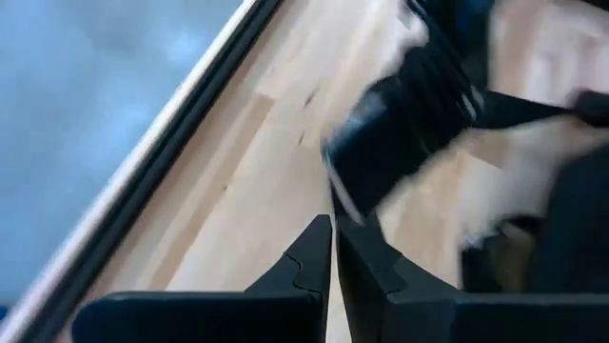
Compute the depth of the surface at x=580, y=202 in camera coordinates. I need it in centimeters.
24.5 centimeters
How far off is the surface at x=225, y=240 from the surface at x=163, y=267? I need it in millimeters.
57 millimeters
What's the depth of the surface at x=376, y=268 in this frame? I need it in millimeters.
67 millimeters
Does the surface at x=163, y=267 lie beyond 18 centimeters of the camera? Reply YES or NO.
YES
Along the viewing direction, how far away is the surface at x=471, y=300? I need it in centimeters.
3.6 centimeters
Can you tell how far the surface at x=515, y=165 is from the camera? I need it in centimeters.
34.3 centimeters
